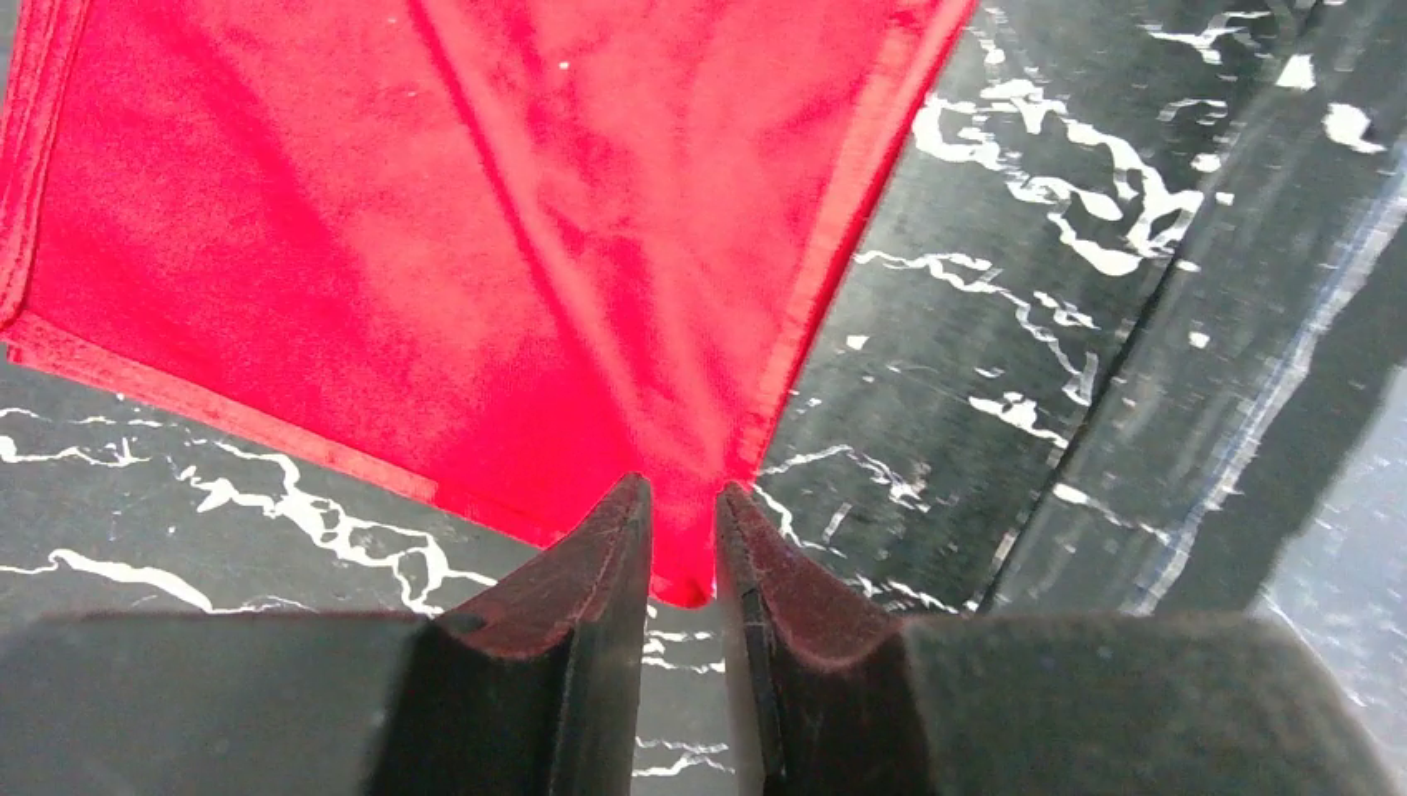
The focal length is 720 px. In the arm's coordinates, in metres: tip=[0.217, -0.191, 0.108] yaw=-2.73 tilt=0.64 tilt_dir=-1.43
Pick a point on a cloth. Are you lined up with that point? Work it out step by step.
Cloth: pixel (437, 236)
Going straight down, the gripper lands at: (630, 386)
Gap right in the image ~ -0.057 m
Gap up in the image ~ 0.049 m
Image right, in the arm's axes = (cos(yaw), sin(yaw)) = (cos(-2.73), sin(-2.73)) = (-0.916, -0.400)
Image up, in the arm's axes = (-sin(yaw), cos(yaw)) = (0.400, -0.916)
Move = gap right * image right + gap up * image up = -0.057 * (-0.916, -0.400) + 0.049 * (0.400, -0.916) = (0.072, -0.022) m
Target = tip + move = (0.217, -0.191) + (0.072, -0.022) = (0.289, -0.213) m
Length of the move = sqrt(0.072**2 + (-0.022)**2) = 0.075 m
Lined up (within 0.02 m)? 0.075 >= 0.02, so no
